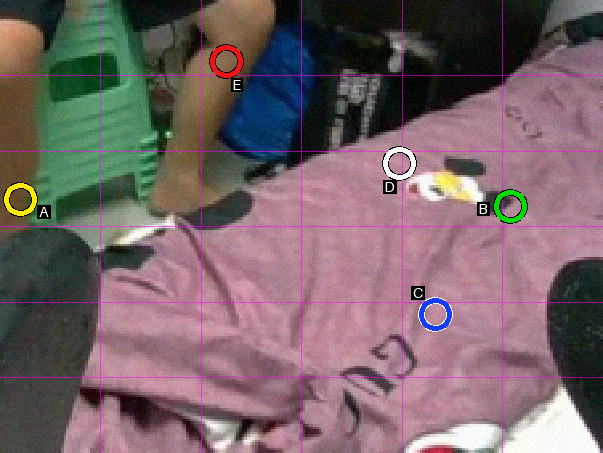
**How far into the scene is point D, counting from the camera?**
915 mm.

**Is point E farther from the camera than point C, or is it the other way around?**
Point E.

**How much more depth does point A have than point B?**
322 mm.

